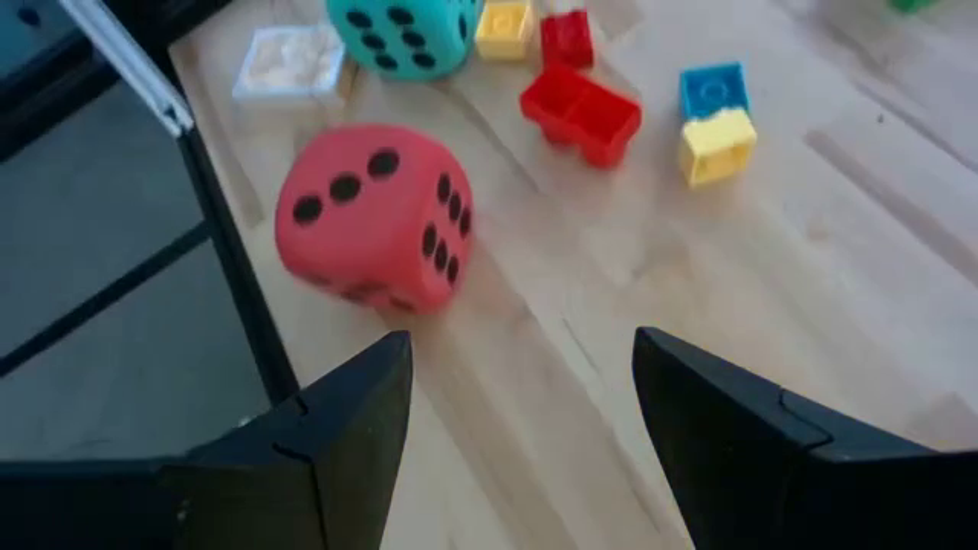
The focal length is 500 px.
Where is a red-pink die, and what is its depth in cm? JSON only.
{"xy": [375, 197], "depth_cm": 23.3}
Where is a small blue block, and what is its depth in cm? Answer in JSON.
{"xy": [711, 84], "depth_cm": 27.5}
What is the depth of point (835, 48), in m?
0.29
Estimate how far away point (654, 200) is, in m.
0.28
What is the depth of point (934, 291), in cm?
23.2
